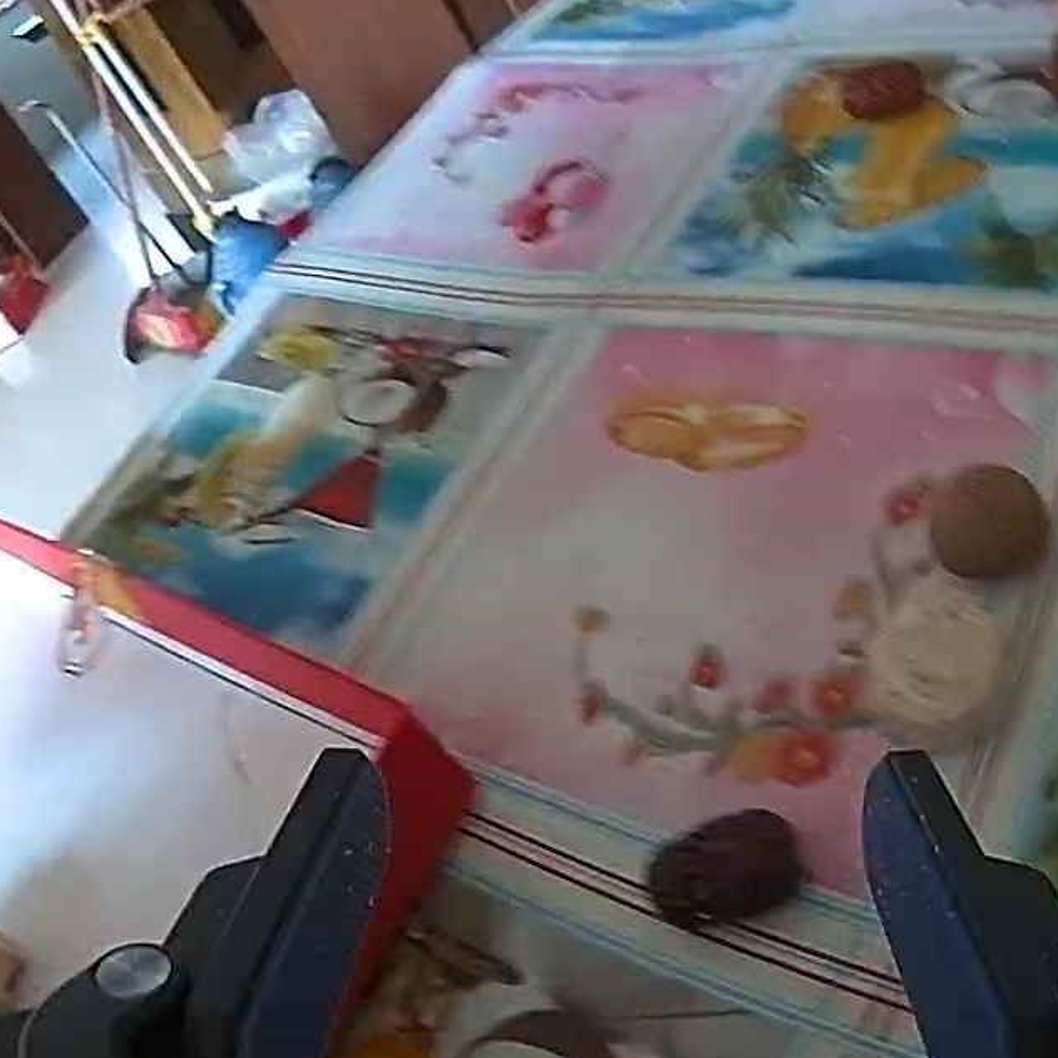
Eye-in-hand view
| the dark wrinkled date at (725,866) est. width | 2.6 centimeters |
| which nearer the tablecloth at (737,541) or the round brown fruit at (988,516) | The round brown fruit |
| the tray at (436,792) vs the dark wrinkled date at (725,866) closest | The dark wrinkled date |
